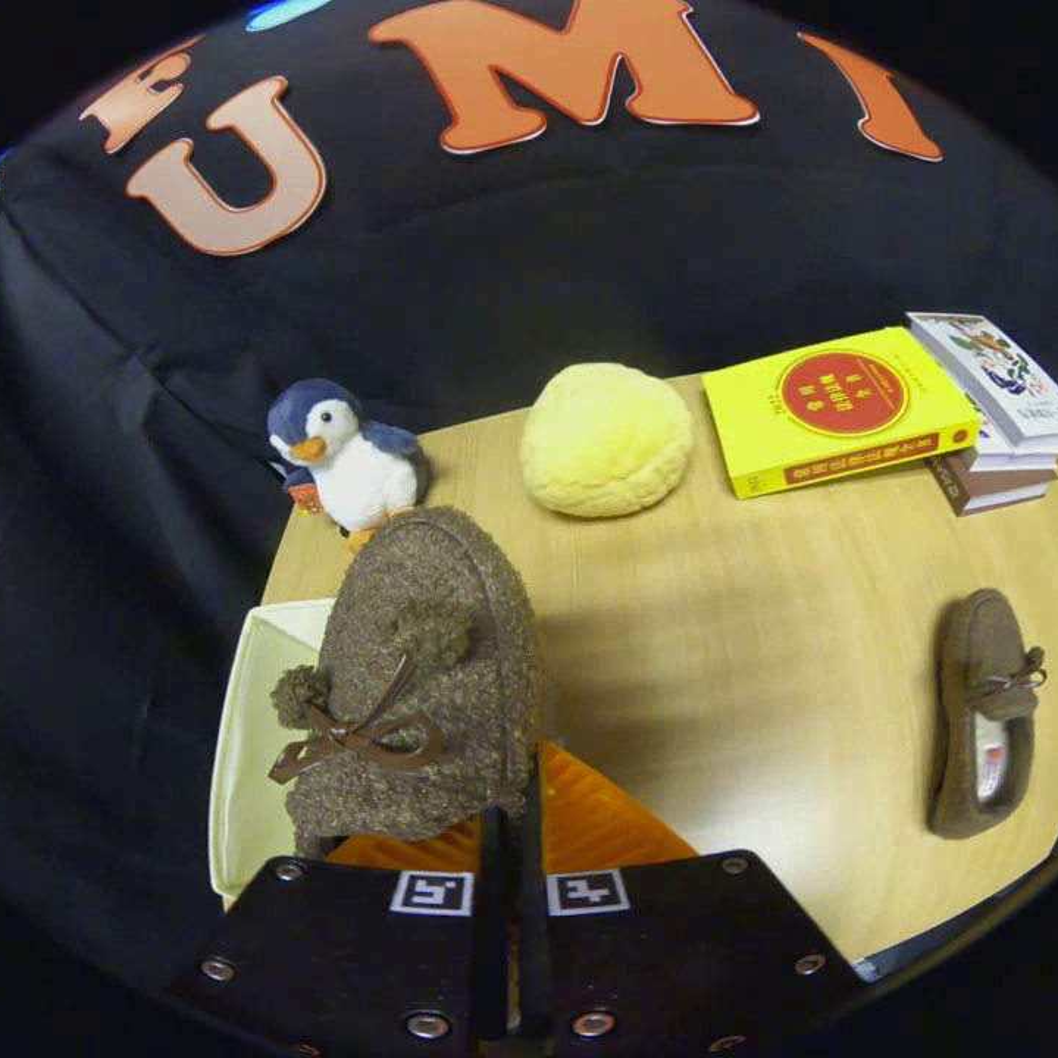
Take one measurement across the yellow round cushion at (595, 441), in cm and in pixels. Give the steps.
Real span ~ 16.5 cm
Edge pixels: (519, 441), (695, 441)
Span in the image = 695 - 519 = 176 px
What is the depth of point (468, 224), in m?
0.465
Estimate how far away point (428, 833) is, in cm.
9.1
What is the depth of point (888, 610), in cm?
31.7
